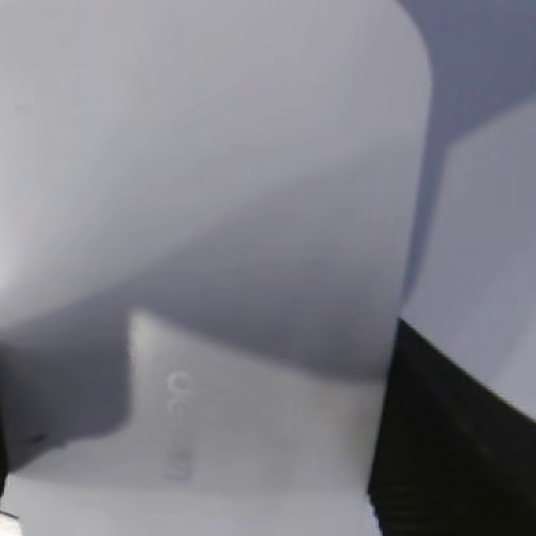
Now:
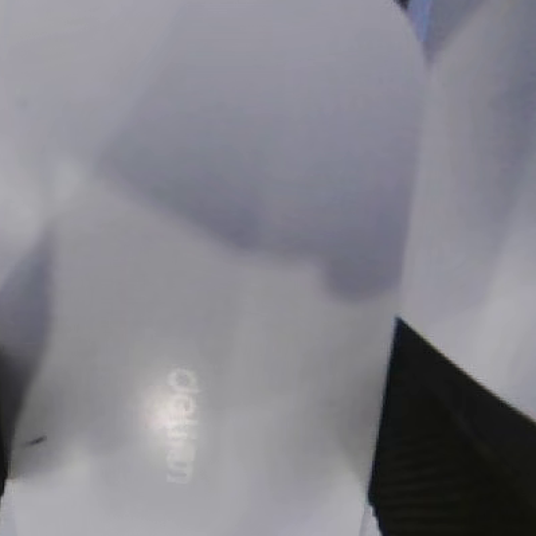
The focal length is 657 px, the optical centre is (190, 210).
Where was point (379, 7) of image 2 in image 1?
moved
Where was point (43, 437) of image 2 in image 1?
moved
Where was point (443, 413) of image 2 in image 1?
on the gripper
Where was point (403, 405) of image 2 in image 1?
on the gripper
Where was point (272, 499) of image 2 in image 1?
out of view
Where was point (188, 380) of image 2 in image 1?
moved
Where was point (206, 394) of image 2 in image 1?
moved
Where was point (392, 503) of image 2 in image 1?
on the gripper
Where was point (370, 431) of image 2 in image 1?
on the gripper
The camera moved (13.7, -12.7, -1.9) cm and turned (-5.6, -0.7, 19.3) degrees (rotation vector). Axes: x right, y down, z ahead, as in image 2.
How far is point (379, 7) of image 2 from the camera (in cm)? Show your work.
Match in image 1: it moved, so can't triangulate
Depth by eye: about 8.6 cm
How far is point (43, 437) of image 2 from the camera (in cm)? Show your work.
Match in image 1: it moved, so can't triangulate
Depth by eye: about 11.1 cm
